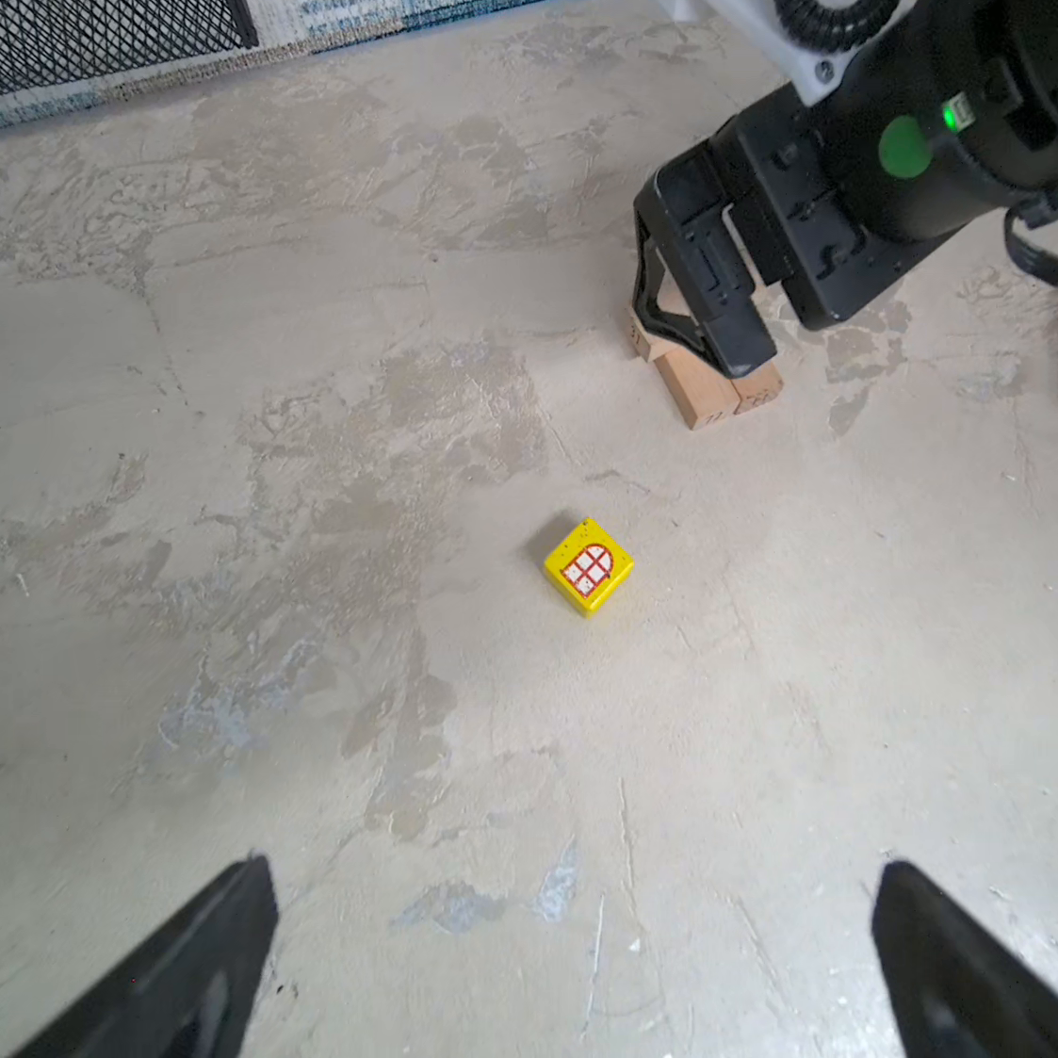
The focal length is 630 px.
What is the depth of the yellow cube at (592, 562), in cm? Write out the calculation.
True span: about 3.1 cm
Edges: (562, 593), (614, 541)
Apparent span = sqrt((614 - 562)^2 + (593 - 541)^2) = 74 px
Depth = focal length * true span / apparent span = 630 * 3.1 / 74 = 26.4 cm
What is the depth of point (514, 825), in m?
0.25
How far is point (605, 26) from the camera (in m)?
0.43
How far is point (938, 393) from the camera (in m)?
0.34
